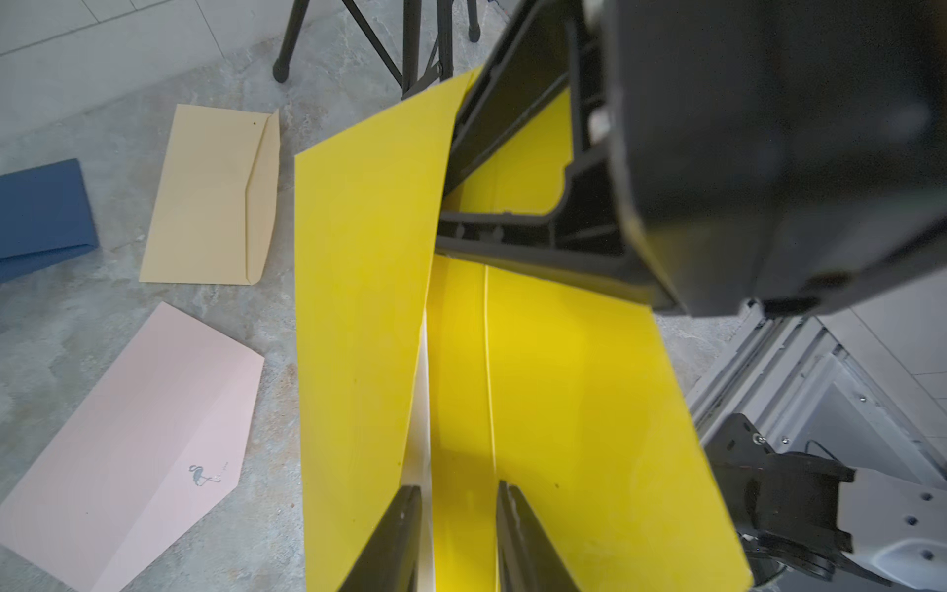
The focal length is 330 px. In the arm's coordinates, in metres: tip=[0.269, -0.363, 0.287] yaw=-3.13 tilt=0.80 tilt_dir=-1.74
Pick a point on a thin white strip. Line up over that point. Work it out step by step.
Thin white strip: pixel (424, 400)
Spot straight below the gripper: (454, 492)
Error right in the picture ≈ -0.010 m
Error up in the picture ≈ 0.027 m
Picture right, in the arm's axes = (cos(yaw), sin(yaw)) = (cos(-3.13), sin(-3.13)) = (-1.000, -0.012)
Picture up, in the arm's axes = (-sin(yaw), cos(yaw)) = (0.012, -1.000)
Move = error right × picture right + error up × picture up = -0.010 × (-1.000, -0.012) + 0.027 × (0.012, -1.000) = (0.010, -0.027) m
New position = tip + move = (0.269, -0.363) + (0.010, -0.027) = (0.279, -0.390) m
Distance to move = √(0.010² + (-0.027)²) = 0.029 m
Lined up to begin with (within 0.02 m)? 0.029 ≥ 0.02, so no
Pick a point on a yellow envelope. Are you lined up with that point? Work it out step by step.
Yellow envelope: pixel (590, 410)
Spot straight below the gripper: (454, 492)
Error right in the picture ≈ 0.033 m
Error up in the picture ≈ 0.023 m
Picture right, in the arm's axes = (cos(yaw), sin(yaw)) = (cos(-3.13), sin(-3.13)) = (-1.000, -0.012)
Picture up, in the arm's axes = (-sin(yaw), cos(yaw)) = (0.012, -1.000)
Move = error right × picture right + error up × picture up = 0.033 × (-1.000, -0.012) + 0.023 × (0.012, -1.000) = (-0.033, -0.023) m
New position = tip + move = (0.269, -0.363) + (-0.033, -0.023) = (0.236, -0.386) m
Distance to move = √((-0.033)² + (-0.023)²) = 0.040 m
Lined up (within 0.02 m)? 0.040 ≥ 0.02, so no
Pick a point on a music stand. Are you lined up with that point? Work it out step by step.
Music stand: pixel (412, 51)
Spot straight below the gripper: (454, 492)
Error right in the picture ≈ -0.023 m
Error up in the picture ≈ 0.393 m
Picture right, in the arm's axes = (cos(yaw), sin(yaw)) = (cos(-3.13), sin(-3.13)) = (-1.000, -0.012)
Picture up, in the arm's axes = (-sin(yaw), cos(yaw)) = (0.012, -1.000)
Move = error right × picture right + error up × picture up = -0.023 × (-1.000, -0.012) + 0.393 × (0.012, -1.000) = (0.028, -0.393) m
New position = tip + move = (0.269, -0.363) + (0.028, -0.393) = (0.297, -0.756) m
Distance to move = √(0.028² + (-0.393)²) = 0.394 m
Lined up (within 0.02 m)? 0.394 ≥ 0.02, so no
